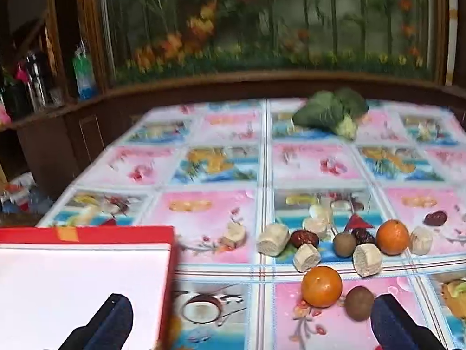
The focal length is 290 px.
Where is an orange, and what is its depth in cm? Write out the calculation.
Pixel: (320, 285)
Edges: (301, 287), (342, 287)
Span in pixels = 342 - 301 = 41 px
Actual span ≈ 3.1 cm
Depth = focal length · actual span / span in pixels = 290 · 3.1 / 41 = 21.9 cm
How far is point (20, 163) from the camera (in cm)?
155.9
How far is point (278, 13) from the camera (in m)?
1.109
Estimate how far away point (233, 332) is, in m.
0.199
